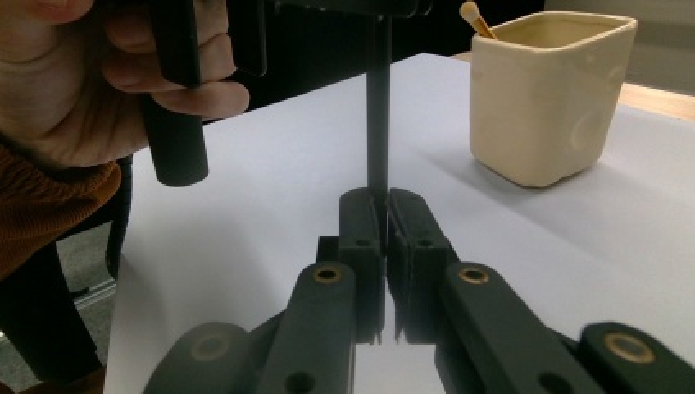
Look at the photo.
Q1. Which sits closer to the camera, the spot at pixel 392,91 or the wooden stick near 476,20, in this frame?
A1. the wooden stick near 476,20

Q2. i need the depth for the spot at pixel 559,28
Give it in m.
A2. 0.277 metres

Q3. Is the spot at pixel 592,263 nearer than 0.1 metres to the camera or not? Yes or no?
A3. no

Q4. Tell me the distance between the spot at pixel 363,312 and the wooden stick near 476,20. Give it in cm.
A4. 25.5 centimetres

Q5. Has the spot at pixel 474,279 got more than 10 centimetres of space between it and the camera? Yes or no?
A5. no

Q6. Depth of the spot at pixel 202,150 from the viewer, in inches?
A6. 6.6 inches

